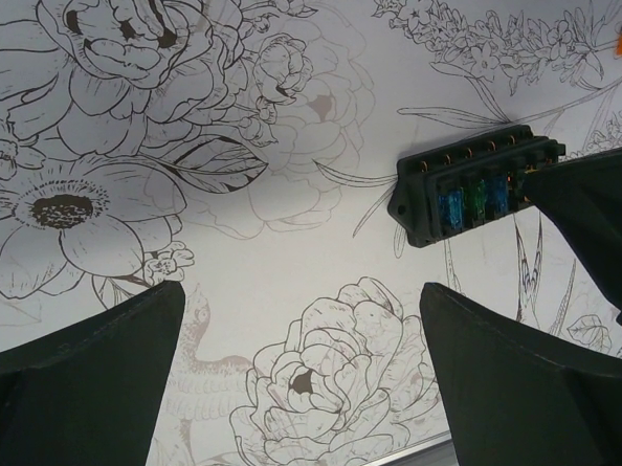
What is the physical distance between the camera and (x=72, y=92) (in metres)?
0.167

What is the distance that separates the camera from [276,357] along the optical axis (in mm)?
227

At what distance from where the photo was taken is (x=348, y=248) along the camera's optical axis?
0.756 ft

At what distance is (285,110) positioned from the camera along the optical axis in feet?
0.662

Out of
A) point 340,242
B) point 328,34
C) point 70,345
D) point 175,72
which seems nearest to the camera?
point 70,345

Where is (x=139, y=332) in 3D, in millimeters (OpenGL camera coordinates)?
(-46, -27, -109)

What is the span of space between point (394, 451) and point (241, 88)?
0.250 meters

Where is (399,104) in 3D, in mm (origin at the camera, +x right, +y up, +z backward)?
(48, 70, -225)

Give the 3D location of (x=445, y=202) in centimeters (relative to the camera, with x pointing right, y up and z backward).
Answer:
(7.0, 1.6, -21.4)

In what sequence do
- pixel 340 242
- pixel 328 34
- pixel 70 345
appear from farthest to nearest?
1. pixel 340 242
2. pixel 328 34
3. pixel 70 345

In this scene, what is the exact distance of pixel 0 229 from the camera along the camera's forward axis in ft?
0.546

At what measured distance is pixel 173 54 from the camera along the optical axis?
7.02 inches

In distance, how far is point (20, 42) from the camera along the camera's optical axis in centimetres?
15.7

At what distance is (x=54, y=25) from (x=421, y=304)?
17.8 cm

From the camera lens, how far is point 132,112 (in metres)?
0.177

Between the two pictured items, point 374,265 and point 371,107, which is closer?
point 371,107

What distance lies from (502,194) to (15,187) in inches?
9.08

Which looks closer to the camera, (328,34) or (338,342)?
(328,34)

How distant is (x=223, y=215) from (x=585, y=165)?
164mm

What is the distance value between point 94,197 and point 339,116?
4.86 inches

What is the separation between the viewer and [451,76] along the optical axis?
0.234 metres

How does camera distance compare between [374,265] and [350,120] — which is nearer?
[350,120]

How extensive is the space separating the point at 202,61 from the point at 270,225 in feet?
0.272
